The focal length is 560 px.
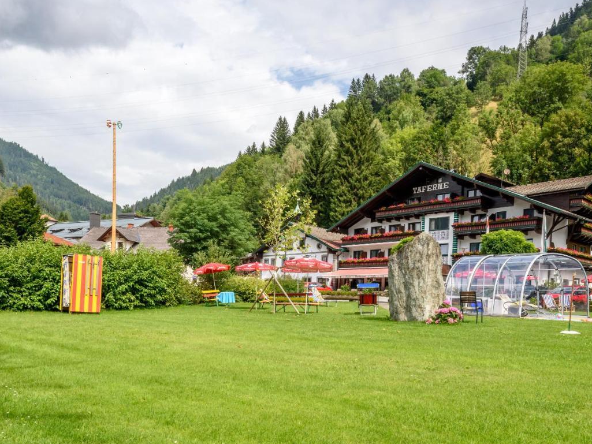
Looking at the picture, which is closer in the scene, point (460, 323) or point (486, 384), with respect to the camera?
point (486, 384)

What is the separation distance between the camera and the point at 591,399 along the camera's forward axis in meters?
7.21

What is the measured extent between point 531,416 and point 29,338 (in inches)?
406

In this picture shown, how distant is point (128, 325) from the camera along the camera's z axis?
1621 centimetres

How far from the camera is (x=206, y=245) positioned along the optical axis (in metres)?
55.0

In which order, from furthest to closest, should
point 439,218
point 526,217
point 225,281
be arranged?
point 439,218 → point 526,217 → point 225,281

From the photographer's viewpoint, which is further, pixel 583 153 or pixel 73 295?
pixel 583 153

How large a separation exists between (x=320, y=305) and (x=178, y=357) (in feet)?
75.0

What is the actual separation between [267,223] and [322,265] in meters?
37.2

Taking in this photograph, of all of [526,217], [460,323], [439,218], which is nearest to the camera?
[460,323]

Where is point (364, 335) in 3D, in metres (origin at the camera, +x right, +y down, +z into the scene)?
(1.79, 2.98, 14.68)

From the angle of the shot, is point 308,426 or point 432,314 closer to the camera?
point 308,426

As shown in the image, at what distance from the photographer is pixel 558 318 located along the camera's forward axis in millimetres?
23493

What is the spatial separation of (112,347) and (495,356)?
7.56 m

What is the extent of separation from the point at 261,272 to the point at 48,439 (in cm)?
5959

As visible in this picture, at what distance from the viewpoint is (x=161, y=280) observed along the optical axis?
27.5 m

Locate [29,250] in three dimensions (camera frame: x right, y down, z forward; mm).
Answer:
(-11447, 1216, 23635)

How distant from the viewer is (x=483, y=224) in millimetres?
48152

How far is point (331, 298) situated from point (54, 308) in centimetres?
2534

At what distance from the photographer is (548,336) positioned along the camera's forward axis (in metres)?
14.9

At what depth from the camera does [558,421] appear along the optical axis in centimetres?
612

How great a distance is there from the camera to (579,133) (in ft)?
194

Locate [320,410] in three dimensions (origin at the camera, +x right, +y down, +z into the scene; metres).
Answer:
(0.27, 2.14, 6.33)
